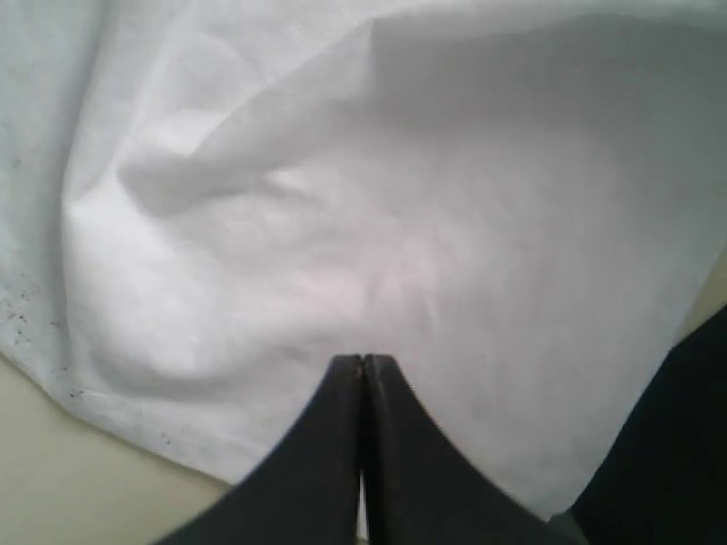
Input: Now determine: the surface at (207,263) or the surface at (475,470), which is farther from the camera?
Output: the surface at (207,263)
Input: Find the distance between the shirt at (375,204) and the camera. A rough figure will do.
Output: 227 mm
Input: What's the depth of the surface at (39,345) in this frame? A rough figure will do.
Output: 231 mm
